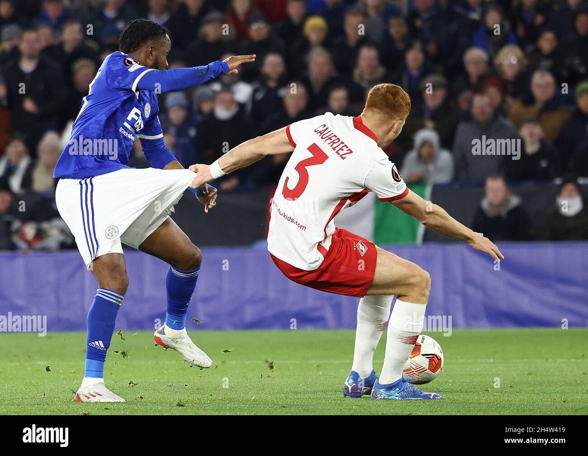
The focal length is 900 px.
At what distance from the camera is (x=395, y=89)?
598 cm

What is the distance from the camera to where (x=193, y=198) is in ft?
38.4

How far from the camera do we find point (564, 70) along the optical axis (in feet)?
47.1

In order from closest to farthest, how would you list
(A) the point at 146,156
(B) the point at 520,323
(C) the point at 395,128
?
(C) the point at 395,128 < (A) the point at 146,156 < (B) the point at 520,323

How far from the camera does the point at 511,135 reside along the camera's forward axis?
12.9 meters

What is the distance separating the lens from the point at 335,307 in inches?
454

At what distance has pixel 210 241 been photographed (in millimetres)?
11992

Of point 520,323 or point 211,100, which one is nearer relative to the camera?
point 520,323

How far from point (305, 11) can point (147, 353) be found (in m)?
7.75

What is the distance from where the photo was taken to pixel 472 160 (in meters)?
12.8

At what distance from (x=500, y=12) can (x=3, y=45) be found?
8187 millimetres

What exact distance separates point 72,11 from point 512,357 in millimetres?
10340

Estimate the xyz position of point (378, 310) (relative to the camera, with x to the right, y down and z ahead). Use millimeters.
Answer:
(600, 585, 6387)

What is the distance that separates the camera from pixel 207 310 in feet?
37.9

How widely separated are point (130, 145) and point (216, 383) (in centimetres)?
195

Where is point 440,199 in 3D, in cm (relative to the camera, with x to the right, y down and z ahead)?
(191, -38, 1171)

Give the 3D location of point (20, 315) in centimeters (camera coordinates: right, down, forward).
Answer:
(-348, 112, 1144)

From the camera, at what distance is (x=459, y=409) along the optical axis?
5.59 m

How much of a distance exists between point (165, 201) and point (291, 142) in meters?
1.02

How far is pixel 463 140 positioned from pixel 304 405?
7926 millimetres

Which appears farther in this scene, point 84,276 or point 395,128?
point 84,276
